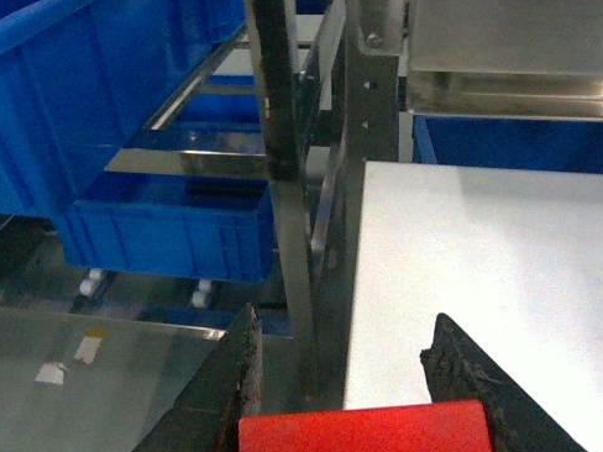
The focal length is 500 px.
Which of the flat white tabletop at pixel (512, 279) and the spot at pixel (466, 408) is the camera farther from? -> The flat white tabletop at pixel (512, 279).
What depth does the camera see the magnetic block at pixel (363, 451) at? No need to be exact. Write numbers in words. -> Seven centimetres.
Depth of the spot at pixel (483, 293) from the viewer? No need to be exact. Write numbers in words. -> Thirty-four centimetres.
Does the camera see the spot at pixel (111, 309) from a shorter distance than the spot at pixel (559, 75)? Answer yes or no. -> No.
